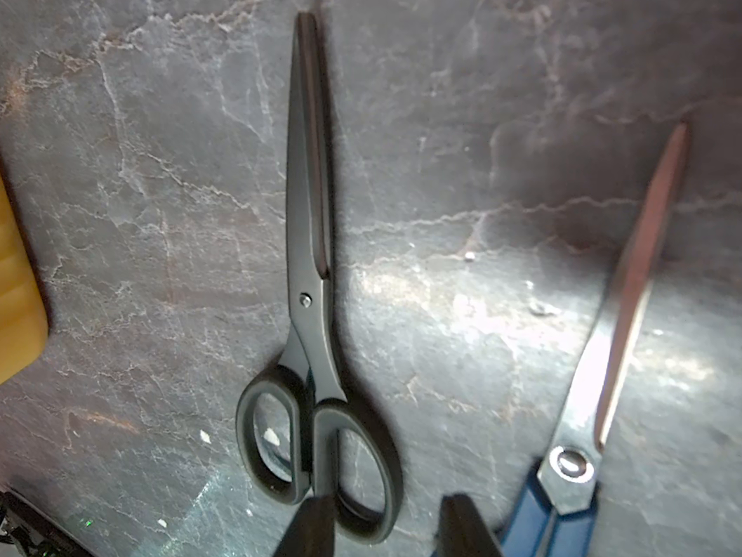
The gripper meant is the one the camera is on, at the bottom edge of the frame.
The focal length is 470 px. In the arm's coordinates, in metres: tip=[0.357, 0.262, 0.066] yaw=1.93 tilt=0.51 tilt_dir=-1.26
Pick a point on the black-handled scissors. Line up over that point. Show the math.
Black-handled scissors: pixel (300, 382)
Spot straight below the gripper: (472, 370)
Gap right in the image ≈ -0.059 m
Gap up in the image ≈ -0.023 m
Image right, in the arm's axes = (cos(yaw), sin(yaw)) = (cos(1.93), sin(1.93)) = (-0.352, 0.936)
Image up, in the arm's axes = (-sin(yaw), cos(yaw)) = (-0.936, -0.352)
Move = gap right · image right + gap up · image up = -0.059 · (-0.352, 0.936) + (-0.023) · (-0.936, -0.352) = (0.042, -0.047) m
Goal = tip + move = (0.357, 0.262) + (0.042, -0.047) = (0.399, 0.215) m
Distance to move = √(0.042² + (-0.047)²) = 0.063 m
Already lined up (within 0.02 m)? 0.063 ≥ 0.02, so no
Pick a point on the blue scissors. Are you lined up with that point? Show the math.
Blue scissors: pixel (553, 517)
Spot straight below the gripper: (472, 370)
Gap right in the image ≈ 0.029 m
Gap up in the image ≈ -0.037 m
Image right, in the arm's axes = (cos(yaw), sin(yaw)) = (cos(1.93), sin(1.93)) = (-0.352, 0.936)
Image up, in the arm's axes = (-sin(yaw), cos(yaw)) = (-0.936, -0.352)
Move = gap right · image right + gap up · image up = 0.029 · (-0.352, 0.936) + (-0.037) · (-0.936, -0.352) = (0.024, 0.040) m
Goal = tip + move = (0.357, 0.262) + (0.024, 0.040) = (0.381, 0.302) m
Distance to move = √(0.024² + 0.040²) = 0.047 m
Lined up (within 0.02 m)? 0.047 ≥ 0.02, so no
